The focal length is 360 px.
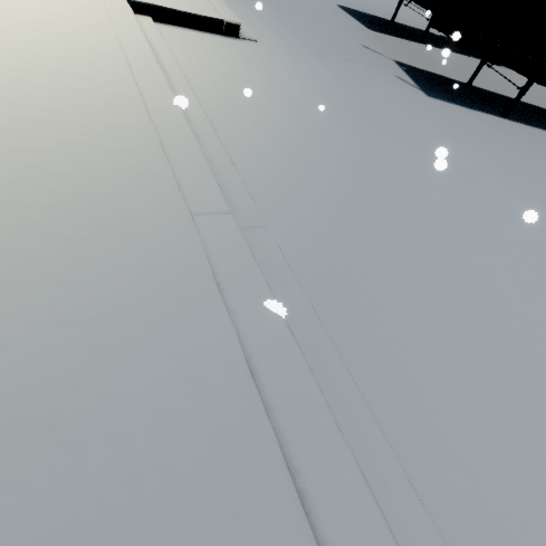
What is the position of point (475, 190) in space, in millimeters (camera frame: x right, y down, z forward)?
(3149, -1294, 5295)

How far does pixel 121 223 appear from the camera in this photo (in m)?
2.57

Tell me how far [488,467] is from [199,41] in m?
6.86

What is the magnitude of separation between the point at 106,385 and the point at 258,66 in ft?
19.1

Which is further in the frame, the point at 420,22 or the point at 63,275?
the point at 420,22

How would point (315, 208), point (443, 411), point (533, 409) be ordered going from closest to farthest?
1. point (443, 411)
2. point (533, 409)
3. point (315, 208)

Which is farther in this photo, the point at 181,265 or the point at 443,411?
the point at 443,411

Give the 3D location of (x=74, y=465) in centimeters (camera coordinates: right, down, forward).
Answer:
(-85, 82, 167)

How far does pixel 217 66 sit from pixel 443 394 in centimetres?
541

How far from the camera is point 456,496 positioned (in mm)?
2302

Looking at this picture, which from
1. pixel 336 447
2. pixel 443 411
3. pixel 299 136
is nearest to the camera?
pixel 336 447

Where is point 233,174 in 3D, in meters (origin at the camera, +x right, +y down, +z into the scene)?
(-0.40, -1.02, 3.63)

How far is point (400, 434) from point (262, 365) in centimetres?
111

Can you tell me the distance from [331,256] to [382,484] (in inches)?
73.3

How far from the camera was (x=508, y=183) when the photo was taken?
231 inches

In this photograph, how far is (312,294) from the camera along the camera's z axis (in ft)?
9.91

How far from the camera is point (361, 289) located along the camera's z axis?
3.21m

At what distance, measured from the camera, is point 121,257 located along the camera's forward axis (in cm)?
240

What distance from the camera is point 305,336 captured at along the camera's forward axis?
104 inches

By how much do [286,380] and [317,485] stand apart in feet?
1.76

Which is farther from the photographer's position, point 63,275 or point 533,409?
point 533,409

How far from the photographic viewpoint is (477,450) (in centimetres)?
253

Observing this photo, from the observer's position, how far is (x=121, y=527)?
5.18ft
